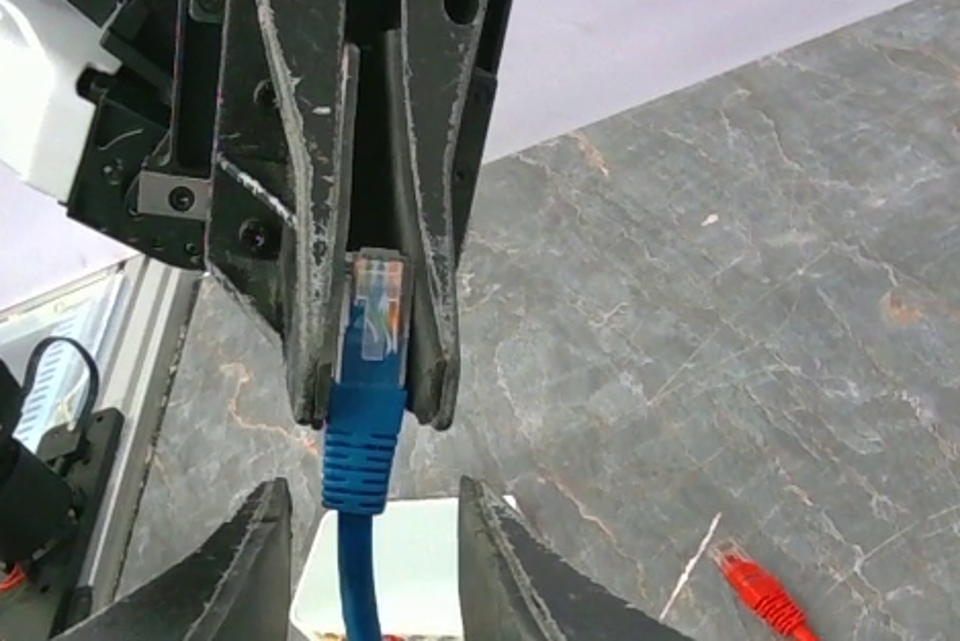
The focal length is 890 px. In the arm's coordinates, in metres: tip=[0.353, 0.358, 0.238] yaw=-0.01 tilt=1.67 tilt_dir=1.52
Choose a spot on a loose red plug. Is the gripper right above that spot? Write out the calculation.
Loose red plug: pixel (766, 594)
Spot straight below the gripper: (375, 496)
Offset right in the picture ≈ 0.069 m
Offset up in the picture ≈ 0.095 m (as if seen from straight overhead; perspective puts the point's pixel below the landing spot)
Picture right, in the arm's axes = (cos(yaw), sin(yaw)) = (cos(-0.01), sin(-0.01)) = (1.000, -0.010)
Picture up, in the arm's axes = (-sin(yaw), cos(yaw)) = (0.010, 1.000)
Move = offset right × picture right + offset up × picture up = 0.069 × (1.000, -0.010) + 0.095 × (0.010, 1.000) = (0.070, 0.094) m
New position = tip + move = (0.353, 0.358) + (0.070, 0.094) = (0.423, 0.452) m
Length of the move = √(0.070² + 0.094²) = 0.117 m
Lined up (within 0.02 m)? 0.117 ≥ 0.02, so no
